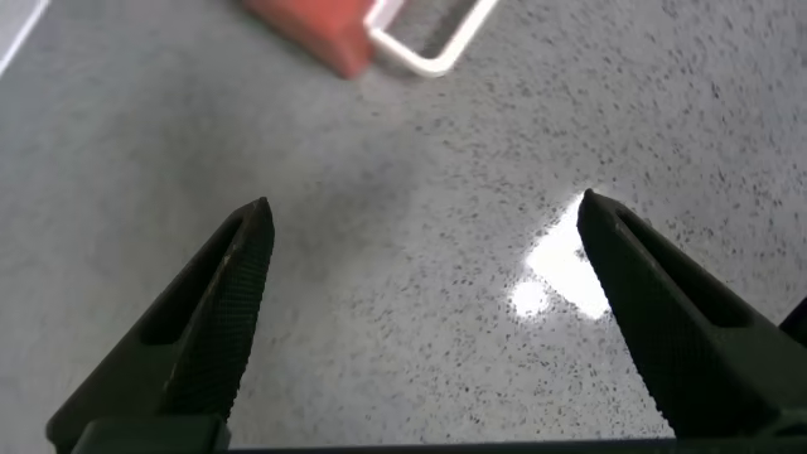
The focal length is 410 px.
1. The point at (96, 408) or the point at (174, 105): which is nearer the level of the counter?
the point at (174, 105)
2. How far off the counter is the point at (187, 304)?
8.3 inches
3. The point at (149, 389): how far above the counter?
9.1 inches
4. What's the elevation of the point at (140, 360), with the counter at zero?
8.9 inches
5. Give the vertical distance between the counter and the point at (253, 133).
0.0 inches
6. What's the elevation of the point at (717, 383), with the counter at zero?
8.7 inches
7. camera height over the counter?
11.4 inches
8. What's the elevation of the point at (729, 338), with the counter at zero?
8.6 inches
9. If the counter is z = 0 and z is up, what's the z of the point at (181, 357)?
8.8 inches
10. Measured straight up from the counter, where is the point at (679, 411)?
8.3 inches
